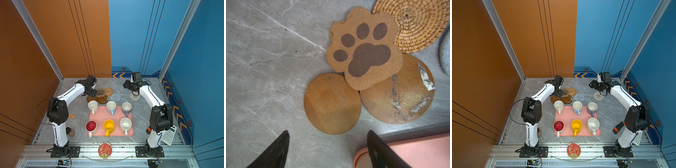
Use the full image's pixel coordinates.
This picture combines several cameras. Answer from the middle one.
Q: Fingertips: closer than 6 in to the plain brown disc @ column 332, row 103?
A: yep
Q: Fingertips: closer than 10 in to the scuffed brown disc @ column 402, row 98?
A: yep
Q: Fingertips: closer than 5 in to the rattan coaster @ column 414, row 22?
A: nope
